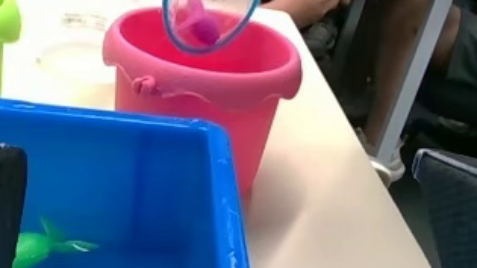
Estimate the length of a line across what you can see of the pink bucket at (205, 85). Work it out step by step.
True size ≈ 10.3 cm
Edges: (106, 38), (272, 118)
Apparent size = √((272 - 106)² + (118 - 38)²) = 184 px
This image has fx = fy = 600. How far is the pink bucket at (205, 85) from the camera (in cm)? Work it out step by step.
Distance from the camera = focal length · true size / apparent size = 600 · 10.3 / 184 = 33.6 cm
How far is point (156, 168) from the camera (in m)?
0.29
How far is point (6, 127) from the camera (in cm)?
28.2
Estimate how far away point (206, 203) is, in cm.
25.1
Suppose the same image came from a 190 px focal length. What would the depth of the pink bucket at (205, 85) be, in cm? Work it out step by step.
Distance from the camera = focal length · true size / apparent size = 190 · 10.3 / 184 = 10.6 cm
